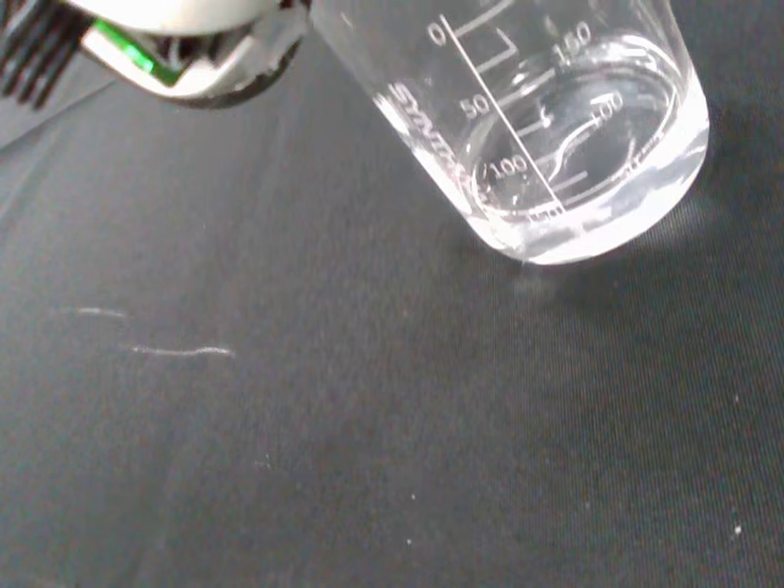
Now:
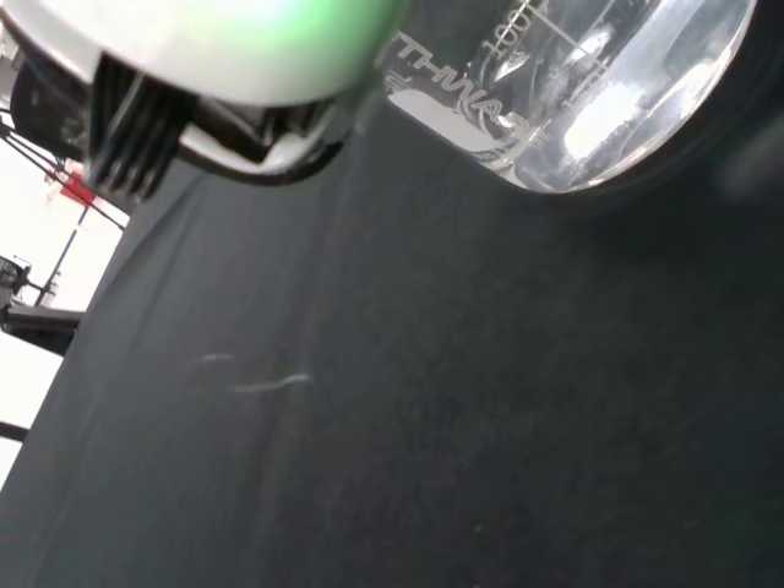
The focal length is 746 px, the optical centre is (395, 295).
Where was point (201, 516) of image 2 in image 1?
[94, 467]
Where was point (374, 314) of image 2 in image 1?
[308, 307]
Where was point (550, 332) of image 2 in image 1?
[492, 358]
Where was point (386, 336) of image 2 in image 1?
[322, 330]
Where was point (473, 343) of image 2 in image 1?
[417, 353]
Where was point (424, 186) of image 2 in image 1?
[363, 201]
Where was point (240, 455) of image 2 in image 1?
[144, 414]
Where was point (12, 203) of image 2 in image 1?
out of view
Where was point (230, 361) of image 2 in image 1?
[122, 319]
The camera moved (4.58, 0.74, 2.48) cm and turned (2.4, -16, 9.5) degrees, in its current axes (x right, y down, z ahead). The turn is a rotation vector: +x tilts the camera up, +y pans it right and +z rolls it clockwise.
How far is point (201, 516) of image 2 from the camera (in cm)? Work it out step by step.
Same point in image 1: (94, 467)
Lens distortion: small
Corrected for the turn = (94, 467) rotated by (-2.4, 16, -9.5) degrees = (347, 517)
Parallax in x = 347 − 201 = 146 px
Pixels from centre = 347 − 395 = -48 px
Depth = (focal length × move right − pixels from centre × move ahead) / parallax = (746 × 4.58 − (-48) × 2.48) / 146 = (3416.68 − (-119.04)) / 146 = 3535.72 / 146 = 24.2 cm
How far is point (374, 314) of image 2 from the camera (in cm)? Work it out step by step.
Same point in image 1: (308, 307)
Lens distortion: small
Corrected for the turn = (308, 307) rotated by (-2.4, 16, -9.5) degrees = (523, 335)
Parallax in x = 523 − 374 = 149 px
Pixels from centre = 523 − 395 = 128 px
Depth = (focal length × move right − pixels from centre × move ahead) / parallax = (746 × 4.58 − 128 × 2.48) / 149 = (3416.68 − 317.44) / 149 = 3099.24 / 149 = 20.8 cm
